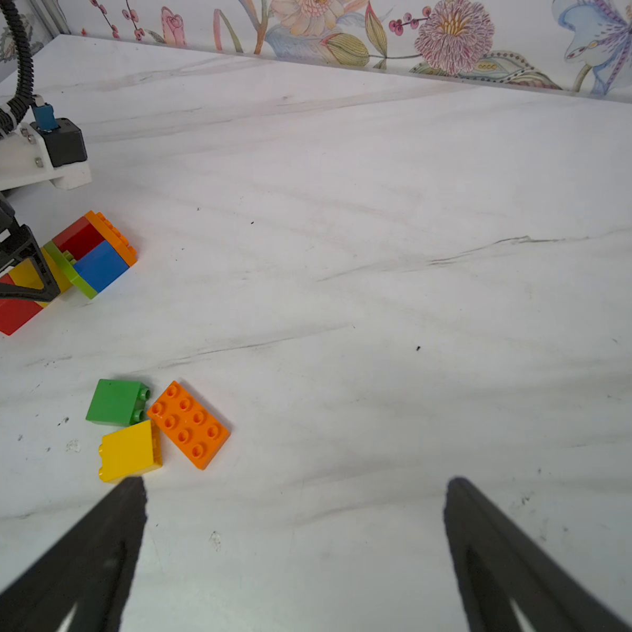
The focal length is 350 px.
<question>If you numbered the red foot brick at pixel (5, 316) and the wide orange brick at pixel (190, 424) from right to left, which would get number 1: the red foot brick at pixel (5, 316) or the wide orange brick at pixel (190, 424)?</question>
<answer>The wide orange brick</answer>
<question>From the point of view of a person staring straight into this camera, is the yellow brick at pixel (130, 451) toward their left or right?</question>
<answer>Right</answer>
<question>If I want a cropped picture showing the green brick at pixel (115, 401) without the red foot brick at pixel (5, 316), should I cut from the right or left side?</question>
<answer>Left</answer>
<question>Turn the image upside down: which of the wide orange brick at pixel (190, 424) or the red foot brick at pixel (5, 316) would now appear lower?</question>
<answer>The red foot brick</answer>
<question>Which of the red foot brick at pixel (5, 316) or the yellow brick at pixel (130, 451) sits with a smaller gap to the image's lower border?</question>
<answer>The yellow brick</answer>
